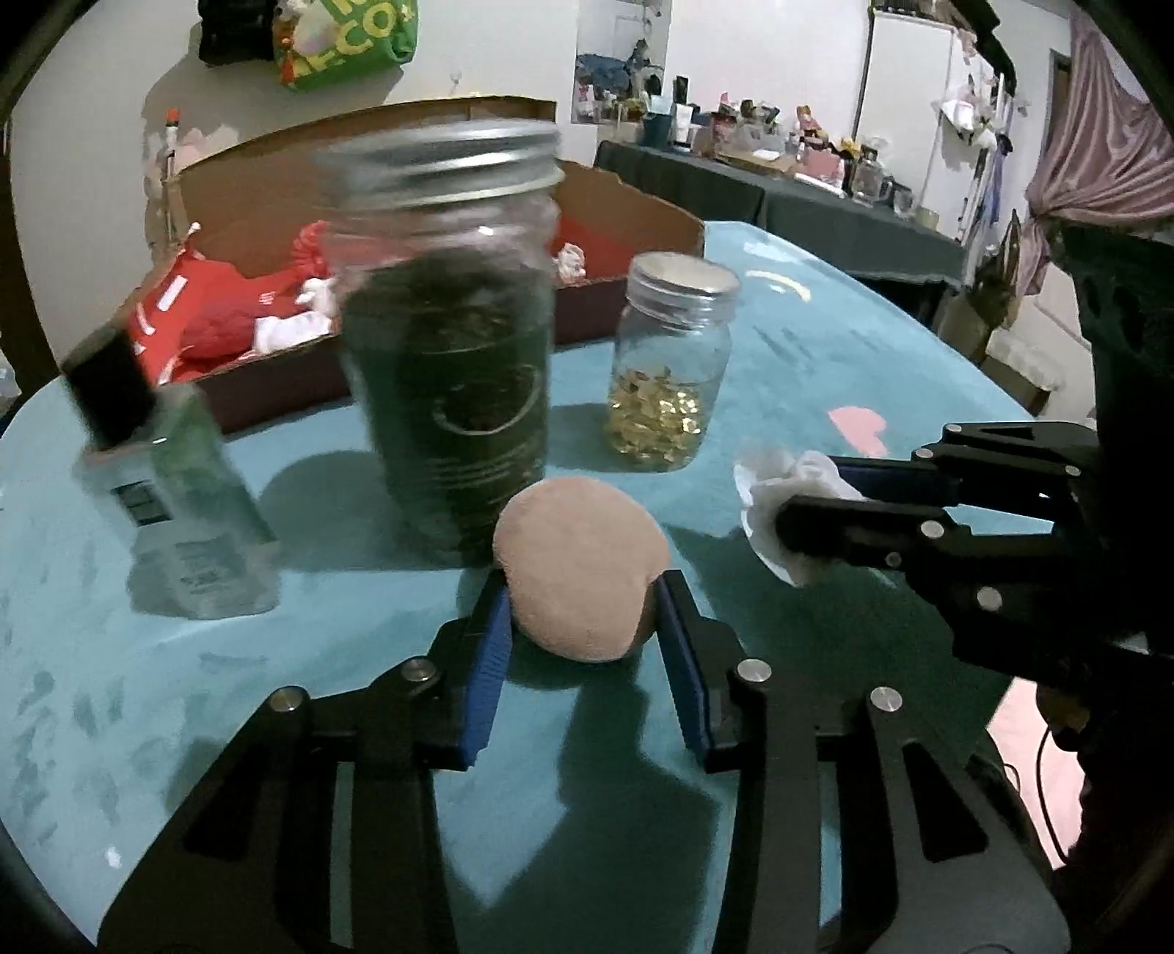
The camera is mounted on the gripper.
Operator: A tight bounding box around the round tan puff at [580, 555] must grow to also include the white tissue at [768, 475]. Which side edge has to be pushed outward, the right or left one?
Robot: right
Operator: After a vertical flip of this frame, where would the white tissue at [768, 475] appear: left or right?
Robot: right
